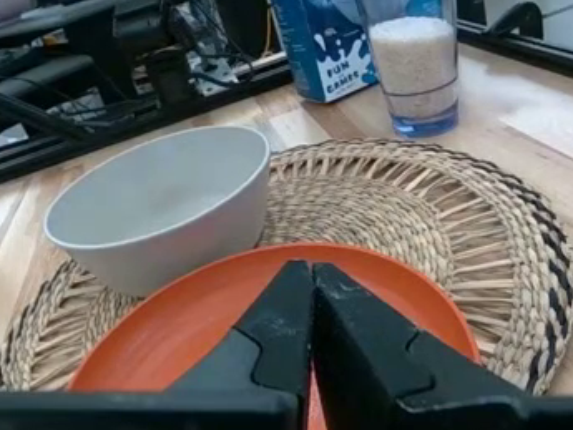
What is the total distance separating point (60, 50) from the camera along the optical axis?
1224mm

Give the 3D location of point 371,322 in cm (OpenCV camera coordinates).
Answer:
(1.2, 1.5, 7.8)

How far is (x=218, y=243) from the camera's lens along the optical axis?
1.126 feet

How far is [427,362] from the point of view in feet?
0.220

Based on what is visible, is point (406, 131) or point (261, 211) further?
point (406, 131)

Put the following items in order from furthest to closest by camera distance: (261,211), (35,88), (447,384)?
1. (35,88)
2. (261,211)
3. (447,384)

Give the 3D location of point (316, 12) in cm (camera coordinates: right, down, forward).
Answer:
(3.1, -21.7, 56.9)

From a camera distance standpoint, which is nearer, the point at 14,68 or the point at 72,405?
the point at 72,405

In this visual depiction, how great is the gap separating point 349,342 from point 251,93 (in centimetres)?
70.7

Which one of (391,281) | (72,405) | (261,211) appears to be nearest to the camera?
(72,405)

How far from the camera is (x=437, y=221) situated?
0.367m

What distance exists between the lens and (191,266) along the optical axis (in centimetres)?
34.3

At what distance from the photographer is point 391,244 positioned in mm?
362

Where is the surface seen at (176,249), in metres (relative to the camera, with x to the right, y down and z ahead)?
(-0.067, 0.021, 0.327)

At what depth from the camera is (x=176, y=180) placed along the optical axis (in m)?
0.466

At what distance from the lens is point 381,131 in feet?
1.716

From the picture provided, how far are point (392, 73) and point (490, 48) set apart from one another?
0.247 metres

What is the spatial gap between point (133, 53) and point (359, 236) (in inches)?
17.67

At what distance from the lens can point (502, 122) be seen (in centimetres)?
47.3

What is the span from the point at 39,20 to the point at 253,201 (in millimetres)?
1154

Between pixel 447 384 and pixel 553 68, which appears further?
pixel 553 68

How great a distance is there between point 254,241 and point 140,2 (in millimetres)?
433

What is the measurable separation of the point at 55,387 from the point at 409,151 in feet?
1.055
